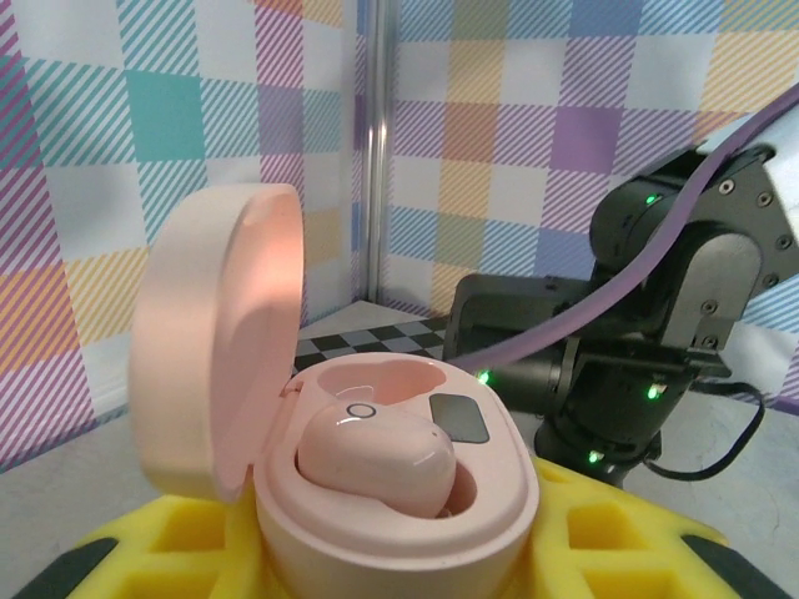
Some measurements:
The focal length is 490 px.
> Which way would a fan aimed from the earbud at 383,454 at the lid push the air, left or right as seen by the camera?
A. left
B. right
A
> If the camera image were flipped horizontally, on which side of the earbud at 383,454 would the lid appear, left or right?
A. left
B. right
B
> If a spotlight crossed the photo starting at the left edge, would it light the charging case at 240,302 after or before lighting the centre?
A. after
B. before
B
